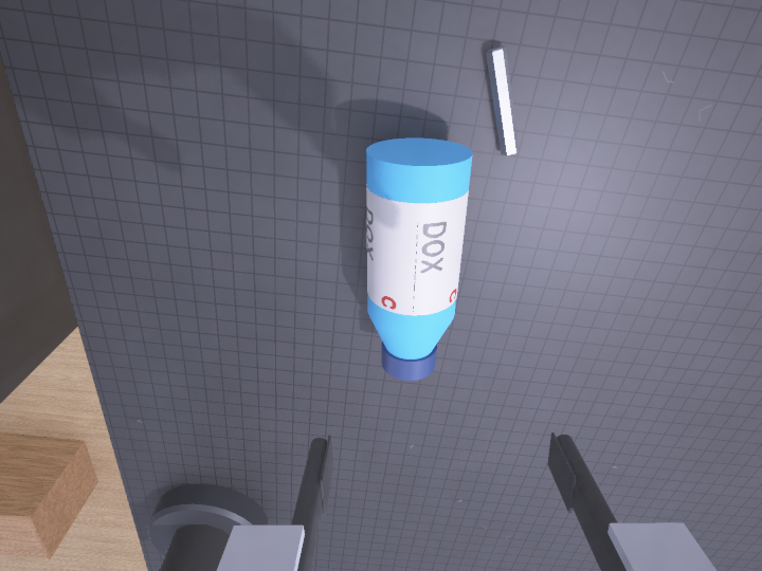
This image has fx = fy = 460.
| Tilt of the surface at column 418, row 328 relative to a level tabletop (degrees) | 7 degrees |
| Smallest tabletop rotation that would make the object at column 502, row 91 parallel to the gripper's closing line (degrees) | 76 degrees |
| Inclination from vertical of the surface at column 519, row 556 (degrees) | 90 degrees |
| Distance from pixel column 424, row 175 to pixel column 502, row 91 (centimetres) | 6 centimeters |
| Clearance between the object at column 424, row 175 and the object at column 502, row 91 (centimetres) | 2 centimeters |
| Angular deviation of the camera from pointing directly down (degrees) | 31 degrees |
